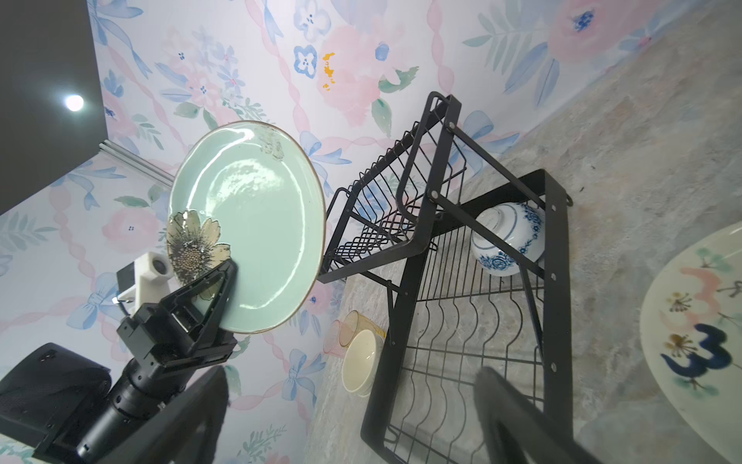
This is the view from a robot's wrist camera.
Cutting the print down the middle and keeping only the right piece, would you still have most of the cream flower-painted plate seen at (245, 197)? no
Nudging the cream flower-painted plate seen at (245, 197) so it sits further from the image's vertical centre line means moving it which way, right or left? left
